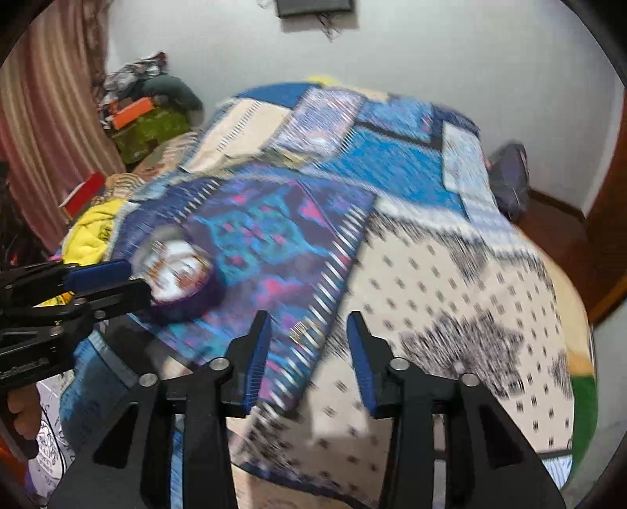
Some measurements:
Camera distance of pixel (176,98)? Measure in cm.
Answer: 118.6 cm
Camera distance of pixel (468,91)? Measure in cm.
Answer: 83.3 cm
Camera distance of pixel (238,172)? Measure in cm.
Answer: 32.4 cm
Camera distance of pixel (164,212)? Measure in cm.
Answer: 28.8 cm
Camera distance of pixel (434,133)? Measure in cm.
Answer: 48.2 cm
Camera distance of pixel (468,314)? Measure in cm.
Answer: 16.9 cm
